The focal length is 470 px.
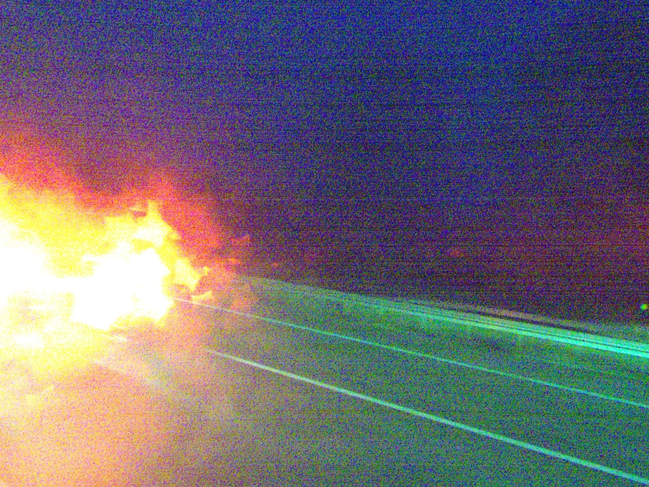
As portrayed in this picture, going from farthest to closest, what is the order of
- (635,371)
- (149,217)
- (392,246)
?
(392,246) → (635,371) → (149,217)

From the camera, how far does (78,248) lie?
3.84 meters

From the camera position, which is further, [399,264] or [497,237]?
[399,264]

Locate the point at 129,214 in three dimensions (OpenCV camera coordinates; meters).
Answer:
(-1.65, -0.23, 4.06)

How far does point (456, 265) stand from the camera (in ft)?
83.0

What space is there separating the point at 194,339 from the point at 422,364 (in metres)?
4.09

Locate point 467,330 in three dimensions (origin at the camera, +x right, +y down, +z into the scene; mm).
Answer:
(3994, 2331, 12750)

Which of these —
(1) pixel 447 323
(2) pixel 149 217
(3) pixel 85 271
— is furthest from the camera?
(1) pixel 447 323

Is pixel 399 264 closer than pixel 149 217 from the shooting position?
No

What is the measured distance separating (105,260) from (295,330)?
726 centimetres

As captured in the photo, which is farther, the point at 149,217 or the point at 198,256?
the point at 198,256

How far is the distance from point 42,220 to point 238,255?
935 inches

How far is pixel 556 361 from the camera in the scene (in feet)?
35.6

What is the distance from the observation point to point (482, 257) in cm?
2417

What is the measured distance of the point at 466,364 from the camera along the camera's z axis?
8731 mm

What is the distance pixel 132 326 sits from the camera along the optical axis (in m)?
3.97

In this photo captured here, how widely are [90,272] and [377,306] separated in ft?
34.7

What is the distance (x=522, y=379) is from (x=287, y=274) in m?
14.3

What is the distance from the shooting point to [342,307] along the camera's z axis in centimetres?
1666

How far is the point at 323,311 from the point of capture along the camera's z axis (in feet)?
48.9

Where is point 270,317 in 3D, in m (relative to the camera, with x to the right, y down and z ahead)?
(-1.33, 1.76, 11.61)

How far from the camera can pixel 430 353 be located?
922cm

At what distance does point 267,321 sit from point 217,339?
3.15 meters
